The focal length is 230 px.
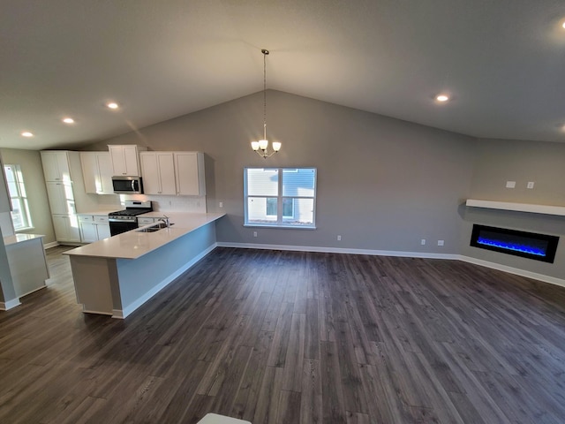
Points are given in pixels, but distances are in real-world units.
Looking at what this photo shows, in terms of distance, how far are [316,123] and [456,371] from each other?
4608 mm

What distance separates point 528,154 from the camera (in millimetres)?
4305

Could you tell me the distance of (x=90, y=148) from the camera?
5824 mm

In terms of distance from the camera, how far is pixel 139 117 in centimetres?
481

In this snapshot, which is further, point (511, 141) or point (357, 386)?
point (511, 141)

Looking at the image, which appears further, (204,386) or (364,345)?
(364,345)

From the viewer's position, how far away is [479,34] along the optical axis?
2062 millimetres

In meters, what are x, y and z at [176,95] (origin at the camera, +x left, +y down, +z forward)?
(1.97, -2.15, 4.32)

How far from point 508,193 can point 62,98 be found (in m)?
7.89

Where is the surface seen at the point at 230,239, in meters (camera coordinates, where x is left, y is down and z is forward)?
(1.29, 0.70, 5.85)

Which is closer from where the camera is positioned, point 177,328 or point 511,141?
point 177,328

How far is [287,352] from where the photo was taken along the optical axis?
8.25 ft

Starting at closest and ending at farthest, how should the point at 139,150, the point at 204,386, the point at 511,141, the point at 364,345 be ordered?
1. the point at 204,386
2. the point at 364,345
3. the point at 511,141
4. the point at 139,150

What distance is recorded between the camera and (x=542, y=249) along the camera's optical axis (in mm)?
4230

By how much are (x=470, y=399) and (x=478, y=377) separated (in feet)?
1.10

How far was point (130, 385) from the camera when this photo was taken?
2.10 m

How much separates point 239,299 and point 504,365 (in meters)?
3.15

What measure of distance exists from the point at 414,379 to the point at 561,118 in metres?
3.97

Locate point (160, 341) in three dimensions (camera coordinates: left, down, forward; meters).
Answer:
(1.39, 1.48, 2.66)

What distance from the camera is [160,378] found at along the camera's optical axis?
2.18 metres

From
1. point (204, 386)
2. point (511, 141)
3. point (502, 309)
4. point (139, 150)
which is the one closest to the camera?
point (204, 386)

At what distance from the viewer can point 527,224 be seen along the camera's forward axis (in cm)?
433

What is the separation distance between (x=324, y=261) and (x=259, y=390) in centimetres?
323
